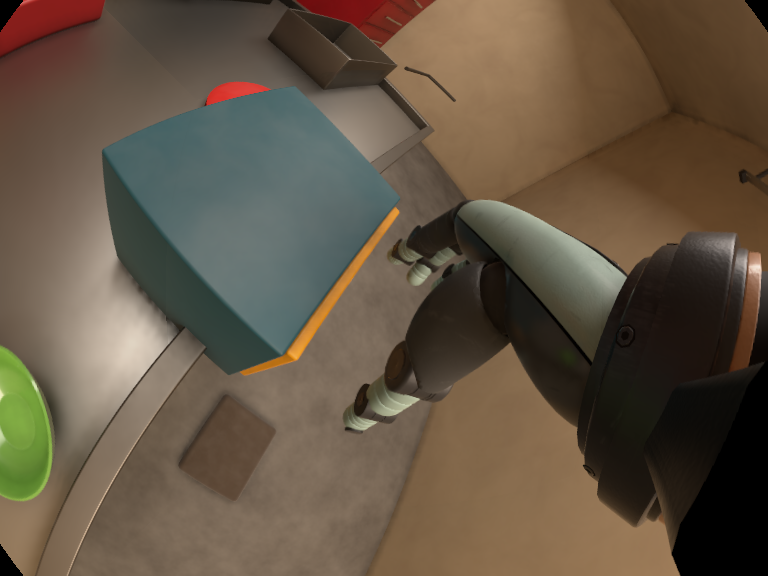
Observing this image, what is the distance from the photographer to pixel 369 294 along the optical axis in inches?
61.27

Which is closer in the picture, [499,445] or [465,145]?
[499,445]

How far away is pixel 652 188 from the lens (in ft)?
4.164

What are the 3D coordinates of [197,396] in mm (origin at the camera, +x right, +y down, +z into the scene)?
(-664, 386, 783)

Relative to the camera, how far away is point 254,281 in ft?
0.407

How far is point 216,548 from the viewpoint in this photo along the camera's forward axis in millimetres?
553

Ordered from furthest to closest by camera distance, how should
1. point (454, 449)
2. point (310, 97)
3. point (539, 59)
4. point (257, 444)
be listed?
1. point (539, 59)
2. point (454, 449)
3. point (257, 444)
4. point (310, 97)

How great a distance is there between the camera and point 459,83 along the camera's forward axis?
2.399m

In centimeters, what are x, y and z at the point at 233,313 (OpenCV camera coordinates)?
(-6.8, 1.2, 11.3)

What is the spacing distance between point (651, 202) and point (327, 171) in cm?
221.6

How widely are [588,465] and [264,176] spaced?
188 mm

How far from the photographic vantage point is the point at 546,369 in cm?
5.2

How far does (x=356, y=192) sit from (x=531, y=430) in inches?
49.72

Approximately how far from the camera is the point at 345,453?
3.595 ft

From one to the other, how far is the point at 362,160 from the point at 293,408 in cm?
106.4

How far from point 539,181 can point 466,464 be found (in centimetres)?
303.1

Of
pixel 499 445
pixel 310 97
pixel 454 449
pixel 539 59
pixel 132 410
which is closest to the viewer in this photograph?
pixel 132 410

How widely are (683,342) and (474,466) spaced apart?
1.377 m

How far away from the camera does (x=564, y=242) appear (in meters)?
0.061

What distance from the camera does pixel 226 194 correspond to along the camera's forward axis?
0.413 ft

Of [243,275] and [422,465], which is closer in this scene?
[243,275]

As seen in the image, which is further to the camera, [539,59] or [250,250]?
[539,59]

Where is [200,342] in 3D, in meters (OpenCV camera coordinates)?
(-0.138, 0.041, 0.175)
